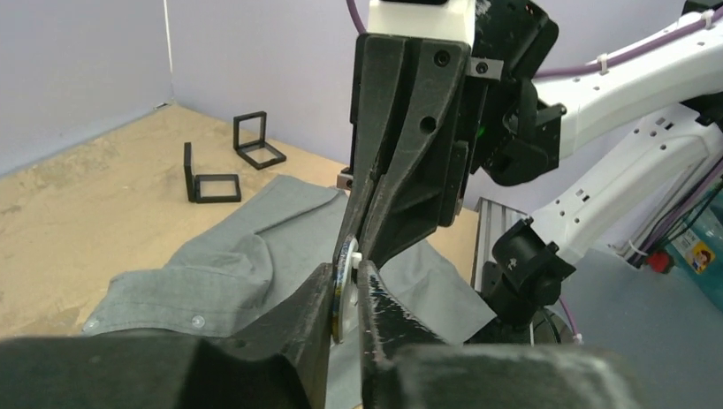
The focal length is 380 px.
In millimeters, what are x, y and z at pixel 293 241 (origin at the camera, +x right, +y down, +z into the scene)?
(-101, 55, 565)

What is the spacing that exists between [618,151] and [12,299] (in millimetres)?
689

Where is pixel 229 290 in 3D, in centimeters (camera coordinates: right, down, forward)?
(-13.6, 8.8, 39.3)

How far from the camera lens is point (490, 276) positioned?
590 mm

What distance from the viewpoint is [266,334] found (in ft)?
0.258

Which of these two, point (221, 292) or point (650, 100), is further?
point (221, 292)

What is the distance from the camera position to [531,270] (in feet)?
1.443

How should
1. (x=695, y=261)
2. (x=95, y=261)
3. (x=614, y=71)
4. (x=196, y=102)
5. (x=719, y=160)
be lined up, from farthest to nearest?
(x=196, y=102) → (x=695, y=261) → (x=719, y=160) → (x=95, y=261) → (x=614, y=71)

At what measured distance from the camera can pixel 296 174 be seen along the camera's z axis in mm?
727

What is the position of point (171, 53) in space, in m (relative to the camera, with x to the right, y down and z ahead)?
(-0.414, -0.329, 0.826)

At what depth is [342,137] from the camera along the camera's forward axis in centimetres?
78.9

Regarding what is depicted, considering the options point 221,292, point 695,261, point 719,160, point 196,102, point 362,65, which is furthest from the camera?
point 196,102

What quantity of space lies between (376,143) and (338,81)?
0.590m

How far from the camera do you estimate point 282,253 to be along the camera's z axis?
53.9 centimetres

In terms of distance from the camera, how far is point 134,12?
714mm

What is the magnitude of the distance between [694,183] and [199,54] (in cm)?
95.7

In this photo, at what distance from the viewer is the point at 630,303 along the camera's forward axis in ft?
2.010

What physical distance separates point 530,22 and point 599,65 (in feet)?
0.416

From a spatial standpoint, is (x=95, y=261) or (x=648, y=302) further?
(x=648, y=302)

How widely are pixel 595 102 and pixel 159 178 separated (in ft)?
2.046

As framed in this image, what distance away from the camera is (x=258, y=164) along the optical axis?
71.8 cm

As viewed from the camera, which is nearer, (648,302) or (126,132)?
(648,302)

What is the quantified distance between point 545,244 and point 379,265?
1.109 ft
